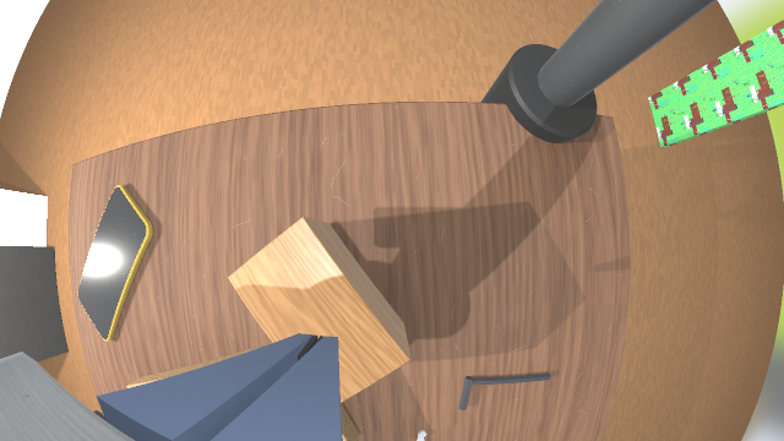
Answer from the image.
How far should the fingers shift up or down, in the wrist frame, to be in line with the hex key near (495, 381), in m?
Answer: Jog 0.076 m down.
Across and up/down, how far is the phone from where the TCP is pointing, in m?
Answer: Jog 0.245 m left and 0.010 m up.
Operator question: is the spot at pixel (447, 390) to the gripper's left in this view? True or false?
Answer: false
